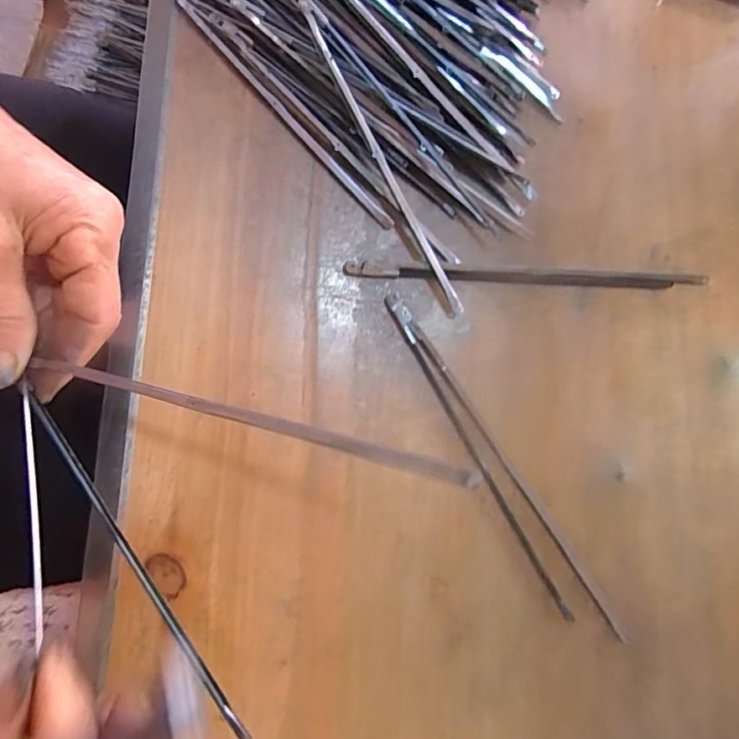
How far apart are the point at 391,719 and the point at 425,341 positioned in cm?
16.8

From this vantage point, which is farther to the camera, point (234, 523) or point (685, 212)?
point (685, 212)

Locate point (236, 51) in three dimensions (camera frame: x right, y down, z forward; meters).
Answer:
(-0.072, -0.174, 0.246)

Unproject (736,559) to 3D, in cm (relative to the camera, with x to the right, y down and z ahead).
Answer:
(17.0, 8.6, 29.1)

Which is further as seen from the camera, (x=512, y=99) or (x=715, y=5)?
(x=715, y=5)

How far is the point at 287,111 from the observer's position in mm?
256

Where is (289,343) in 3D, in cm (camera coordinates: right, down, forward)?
(-4.2, -1.4, 25.2)

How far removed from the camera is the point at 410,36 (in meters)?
0.257

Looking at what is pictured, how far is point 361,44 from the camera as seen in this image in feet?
0.822

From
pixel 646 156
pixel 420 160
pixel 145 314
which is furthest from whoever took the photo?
pixel 646 156

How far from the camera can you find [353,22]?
0.248 m

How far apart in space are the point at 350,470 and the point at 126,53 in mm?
835

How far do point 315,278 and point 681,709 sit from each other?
0.837ft

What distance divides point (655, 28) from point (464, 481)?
287mm

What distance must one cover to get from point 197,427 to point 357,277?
111mm

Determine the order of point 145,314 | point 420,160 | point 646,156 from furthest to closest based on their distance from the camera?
point 646,156, point 420,160, point 145,314

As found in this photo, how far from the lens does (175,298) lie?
242mm

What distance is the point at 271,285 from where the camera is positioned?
9.96 inches

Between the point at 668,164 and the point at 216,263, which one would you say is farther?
the point at 668,164

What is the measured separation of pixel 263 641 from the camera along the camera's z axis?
24.4 cm

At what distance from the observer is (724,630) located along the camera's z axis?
0.943 ft

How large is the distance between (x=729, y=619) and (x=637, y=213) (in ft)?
0.659

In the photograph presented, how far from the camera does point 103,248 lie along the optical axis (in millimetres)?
175
